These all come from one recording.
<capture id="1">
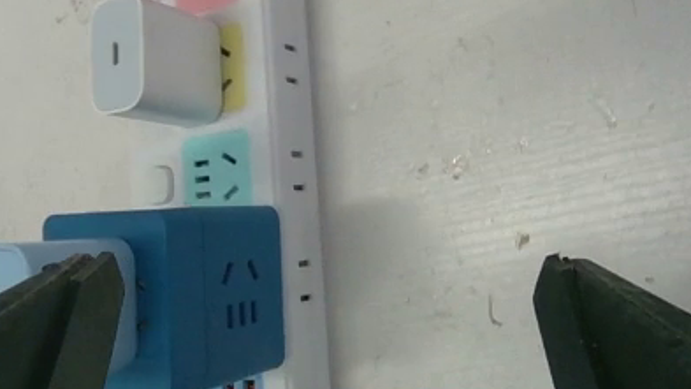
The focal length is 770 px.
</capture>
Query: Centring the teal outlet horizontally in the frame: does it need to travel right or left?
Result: right
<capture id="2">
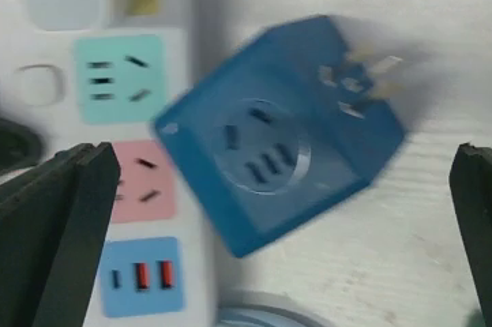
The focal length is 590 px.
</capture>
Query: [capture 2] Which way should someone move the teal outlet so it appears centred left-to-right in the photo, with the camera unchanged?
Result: right
